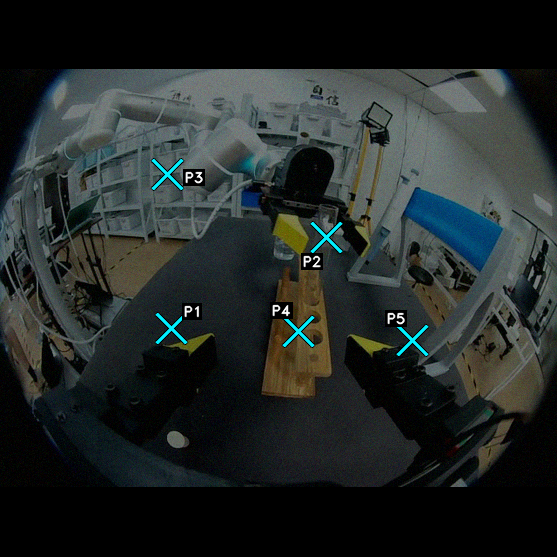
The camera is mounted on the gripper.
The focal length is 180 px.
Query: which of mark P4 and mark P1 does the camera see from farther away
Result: mark P1
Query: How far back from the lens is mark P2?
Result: 0.188 metres
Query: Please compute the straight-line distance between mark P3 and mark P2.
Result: 2.926 metres
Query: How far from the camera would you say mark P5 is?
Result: 0.287 metres
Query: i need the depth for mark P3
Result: 2.054 metres
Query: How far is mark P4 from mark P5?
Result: 0.275 metres
